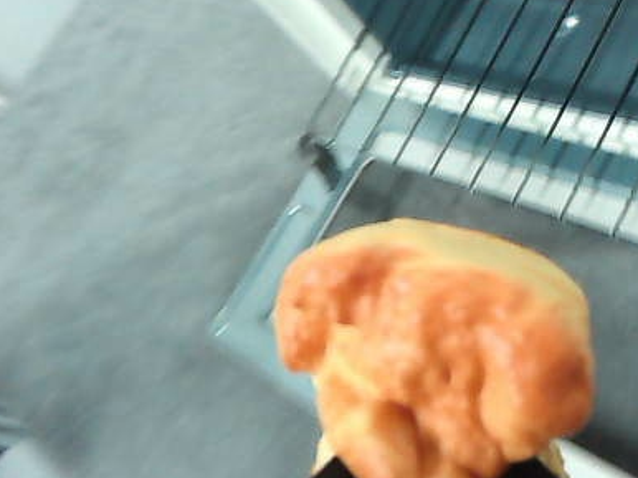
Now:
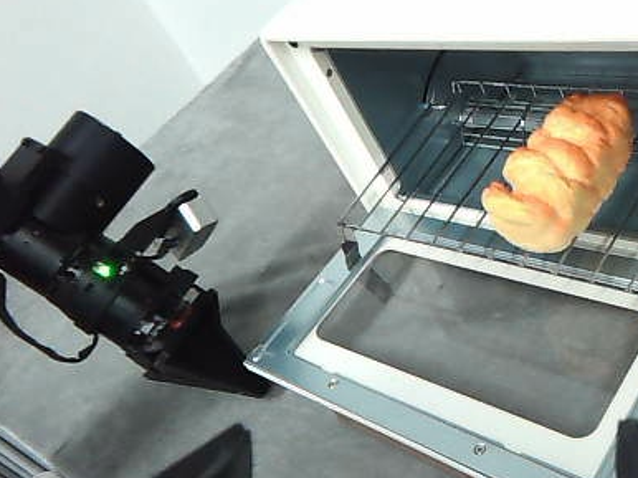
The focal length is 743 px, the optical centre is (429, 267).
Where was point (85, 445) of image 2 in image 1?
[56, 411]
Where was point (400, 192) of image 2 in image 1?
[393, 66]
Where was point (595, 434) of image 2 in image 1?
out of view
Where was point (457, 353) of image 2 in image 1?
hidden
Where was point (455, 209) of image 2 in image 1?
[473, 94]
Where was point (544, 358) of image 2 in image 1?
[604, 319]
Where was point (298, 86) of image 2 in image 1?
out of view
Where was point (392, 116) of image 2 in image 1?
out of view
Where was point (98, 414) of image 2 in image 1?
[67, 368]
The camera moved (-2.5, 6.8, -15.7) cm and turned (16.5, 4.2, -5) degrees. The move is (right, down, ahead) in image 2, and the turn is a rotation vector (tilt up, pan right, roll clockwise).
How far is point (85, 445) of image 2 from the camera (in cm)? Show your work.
Same point in image 1: (56, 411)
Lens distortion: small
Without the rotation = (56, 411) rotated by (-16.5, -4.2, 5) degrees = (-81, 623)
Parallax in y = 623 - 445 = 178 px
Pixels from centre = 623 - 267 = 356 px
Depth = (focal length × move down - pixels from centre × move ahead) / parallax = (743 × 6.8 - 356 × (-15.7)) / 178 = (5052.4 - (-5589.2)) / 178 = 10641.6 / 178 = 59.8 cm
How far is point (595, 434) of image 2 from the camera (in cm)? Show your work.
Same point in image 1: out of view, so can't triangulate
Depth by eye ≈ 41.4 cm
